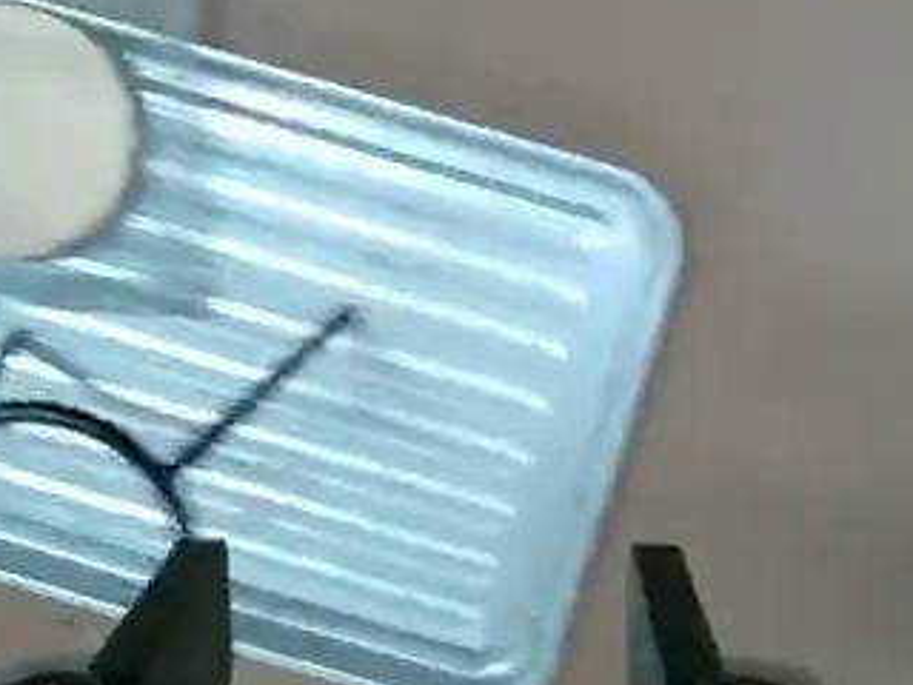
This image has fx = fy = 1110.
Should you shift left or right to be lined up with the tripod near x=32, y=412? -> Left, that's it.
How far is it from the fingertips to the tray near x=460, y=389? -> Something like 22.4 centimeters.
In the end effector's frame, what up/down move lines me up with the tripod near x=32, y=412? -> It's 4.2 centimeters down.
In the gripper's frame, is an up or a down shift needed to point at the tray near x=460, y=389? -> You'd move down.
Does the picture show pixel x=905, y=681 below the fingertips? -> Yes.
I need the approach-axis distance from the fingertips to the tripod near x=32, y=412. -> The tripod near x=32, y=412: 22.2 centimeters.
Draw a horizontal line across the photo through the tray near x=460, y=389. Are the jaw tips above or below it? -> In the photo, the jaw tips are below the tray near x=460, y=389.
